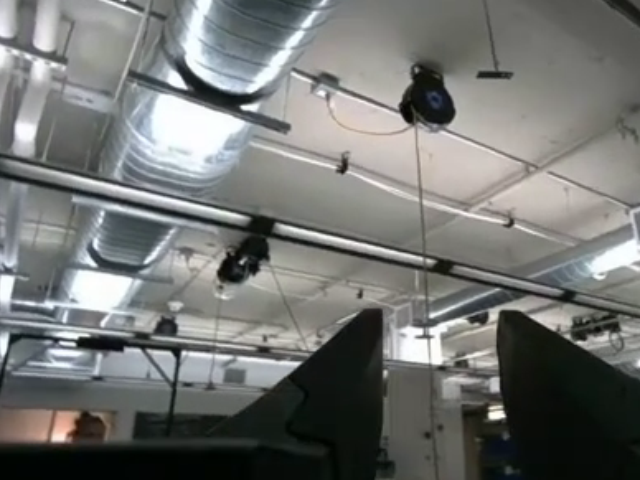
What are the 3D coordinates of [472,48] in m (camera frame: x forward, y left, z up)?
(2.425, -0.717, 0.898)

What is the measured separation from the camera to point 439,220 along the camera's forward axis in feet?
12.426

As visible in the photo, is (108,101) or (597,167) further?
(597,167)

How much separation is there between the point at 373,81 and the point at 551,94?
92.6 centimetres

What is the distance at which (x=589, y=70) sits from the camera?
244.8cm

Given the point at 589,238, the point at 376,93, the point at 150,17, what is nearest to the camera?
the point at 150,17

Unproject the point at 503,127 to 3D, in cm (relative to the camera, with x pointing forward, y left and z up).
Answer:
(288.7, -103.5, 63.0)

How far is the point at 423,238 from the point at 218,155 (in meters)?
1.792

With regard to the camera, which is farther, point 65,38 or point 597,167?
point 597,167

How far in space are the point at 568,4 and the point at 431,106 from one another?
765mm

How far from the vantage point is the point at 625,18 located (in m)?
2.169

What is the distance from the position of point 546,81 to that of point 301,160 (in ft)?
4.871

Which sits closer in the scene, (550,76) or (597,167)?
(550,76)

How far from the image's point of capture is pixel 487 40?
236.4cm

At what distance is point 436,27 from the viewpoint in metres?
2.334

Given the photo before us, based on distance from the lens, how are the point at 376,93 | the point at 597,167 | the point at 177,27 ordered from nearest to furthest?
the point at 177,27, the point at 376,93, the point at 597,167

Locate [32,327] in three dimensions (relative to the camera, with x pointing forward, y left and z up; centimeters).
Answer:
(472.7, 233.0, -71.8)

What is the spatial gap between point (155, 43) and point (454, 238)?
2.532 metres

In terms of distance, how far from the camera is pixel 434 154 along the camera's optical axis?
10.339 ft

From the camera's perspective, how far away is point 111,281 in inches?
160.34

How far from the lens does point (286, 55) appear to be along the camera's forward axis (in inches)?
82.89

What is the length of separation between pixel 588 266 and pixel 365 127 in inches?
77.45

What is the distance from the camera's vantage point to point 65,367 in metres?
5.273
